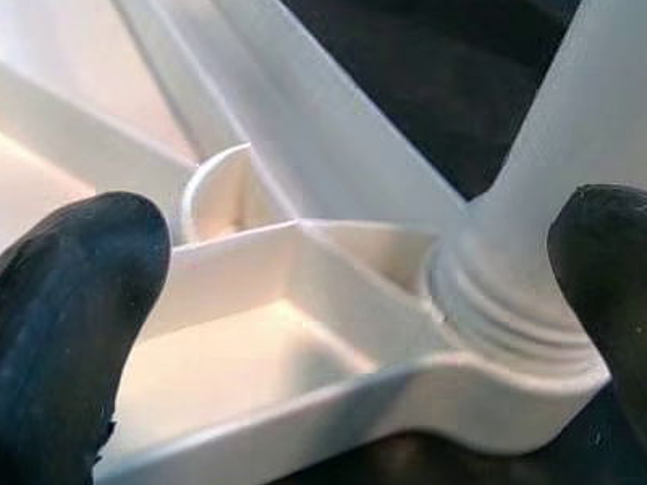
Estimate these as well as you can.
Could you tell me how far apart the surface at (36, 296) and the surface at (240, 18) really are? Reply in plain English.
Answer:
About 25.2 cm.
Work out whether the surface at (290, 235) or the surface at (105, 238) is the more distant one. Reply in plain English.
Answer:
Farther: the surface at (290, 235)
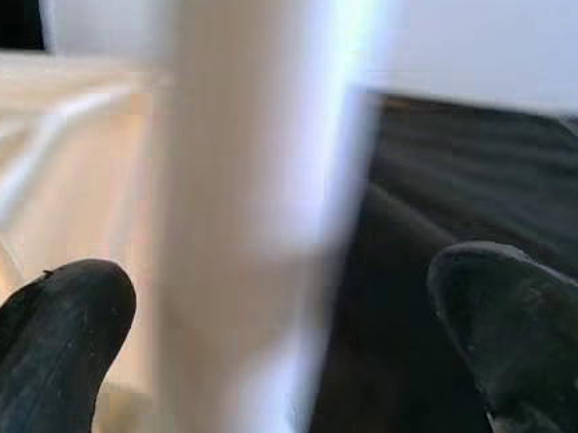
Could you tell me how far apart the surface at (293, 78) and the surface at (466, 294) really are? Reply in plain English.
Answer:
About 4.5 cm.
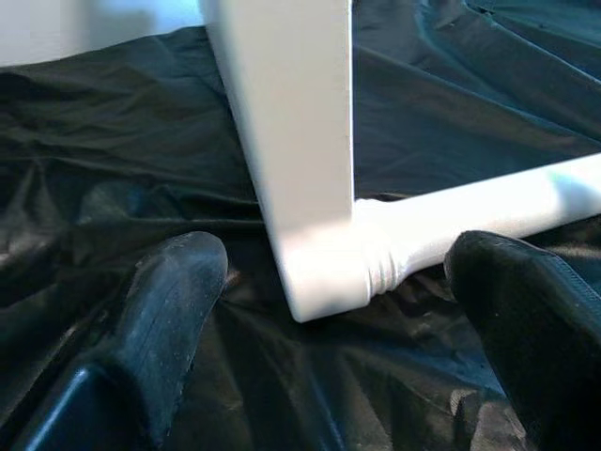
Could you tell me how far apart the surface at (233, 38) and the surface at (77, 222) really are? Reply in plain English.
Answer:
About 19.8 cm.
